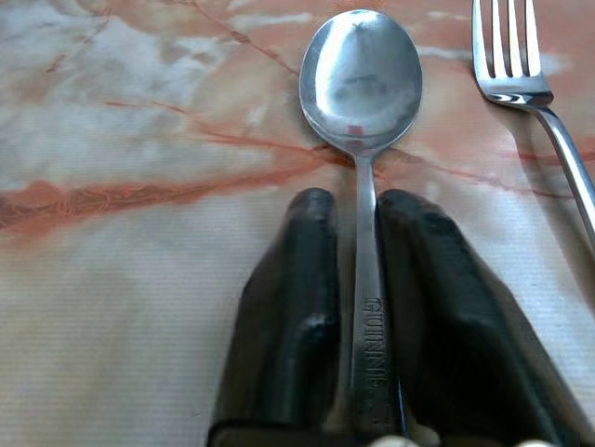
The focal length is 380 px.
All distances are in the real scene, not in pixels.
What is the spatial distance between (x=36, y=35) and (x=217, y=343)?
6.77 inches

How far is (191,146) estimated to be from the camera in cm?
12.5

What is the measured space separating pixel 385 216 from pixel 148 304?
6.5cm

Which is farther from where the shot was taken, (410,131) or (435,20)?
(435,20)

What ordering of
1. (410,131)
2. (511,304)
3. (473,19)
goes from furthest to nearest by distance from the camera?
(473,19) → (410,131) → (511,304)

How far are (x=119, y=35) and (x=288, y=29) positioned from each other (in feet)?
0.249

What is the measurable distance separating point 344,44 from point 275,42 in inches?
1.38

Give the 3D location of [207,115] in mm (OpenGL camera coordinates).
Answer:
(-31, 37, -134)

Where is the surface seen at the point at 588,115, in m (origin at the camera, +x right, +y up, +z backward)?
(0.095, 0.034, -0.121)

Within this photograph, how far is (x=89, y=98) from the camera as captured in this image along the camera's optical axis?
143 millimetres

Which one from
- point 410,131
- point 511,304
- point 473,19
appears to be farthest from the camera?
point 473,19

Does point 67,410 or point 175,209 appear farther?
point 175,209

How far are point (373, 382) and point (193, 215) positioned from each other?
0.066m

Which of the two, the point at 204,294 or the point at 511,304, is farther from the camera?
the point at 204,294

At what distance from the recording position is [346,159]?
124mm

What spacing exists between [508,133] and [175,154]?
10.8 centimetres

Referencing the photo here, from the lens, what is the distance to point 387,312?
86mm

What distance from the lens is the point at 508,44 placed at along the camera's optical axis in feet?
0.465

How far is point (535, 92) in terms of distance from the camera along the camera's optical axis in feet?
0.411

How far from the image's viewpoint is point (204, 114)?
13.4cm

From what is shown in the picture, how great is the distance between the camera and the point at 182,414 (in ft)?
0.262

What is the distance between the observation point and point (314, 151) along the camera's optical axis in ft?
0.396

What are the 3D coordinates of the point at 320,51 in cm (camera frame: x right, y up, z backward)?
(0.9, 6.2, -13.7)
